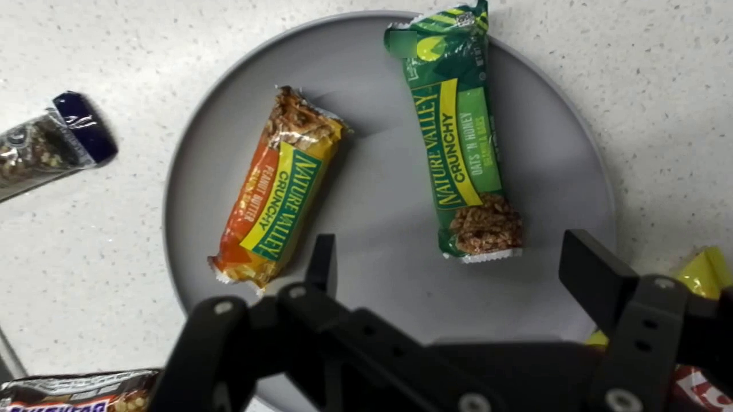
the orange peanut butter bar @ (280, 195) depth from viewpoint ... 23.1 cm
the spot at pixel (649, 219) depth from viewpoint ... 24.1 cm
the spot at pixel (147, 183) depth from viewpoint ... 26.9 cm
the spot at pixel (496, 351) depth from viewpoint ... 9.1 cm
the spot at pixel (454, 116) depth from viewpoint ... 20.7 cm
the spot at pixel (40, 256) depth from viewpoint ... 29.1 cm
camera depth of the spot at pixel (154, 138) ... 26.2 cm
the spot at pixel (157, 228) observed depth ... 27.6 cm
